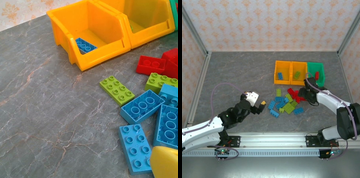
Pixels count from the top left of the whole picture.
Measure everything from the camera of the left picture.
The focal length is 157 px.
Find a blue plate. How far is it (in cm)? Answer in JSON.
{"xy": [136, 149], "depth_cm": 20.6}
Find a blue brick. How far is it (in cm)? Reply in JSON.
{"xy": [83, 44], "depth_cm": 36.5}
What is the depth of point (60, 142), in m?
0.249
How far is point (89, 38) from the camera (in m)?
0.417
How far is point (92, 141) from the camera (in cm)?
24.3
